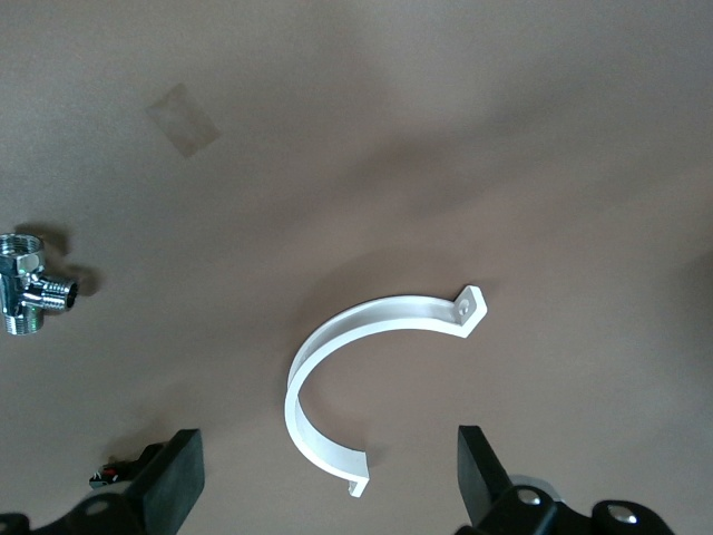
<question>How much is the distance from the surface at (60, 210) to the surface at (446, 428) in millimeters?</question>
<answer>304mm</answer>
<question>What's the difference between how far the surface at (277, 348) is and how far the surface at (481, 508) is from the camera in millimeters?</question>
<answer>173mm</answer>
<question>Compute the depth of the surface at (575, 146) in camera coordinates. Give it in millimeters.</question>
<answer>240mm</answer>
<question>What's the camera depth reading for the surface at (511, 372) in millimeters?</question>
<answer>323mm</answer>
<question>Distance of the surface at (511, 372) relative to the surface at (277, 348) in millimeters?</question>
<answer>174mm</answer>
<question>Let me check the distance from the surface at (481, 508) to the surface at (575, 146). Give it in millimeters.</question>
<answer>202mm</answer>
<question>Camera-to-surface at (446, 428) range in millimeters?</question>
<answer>347mm</answer>
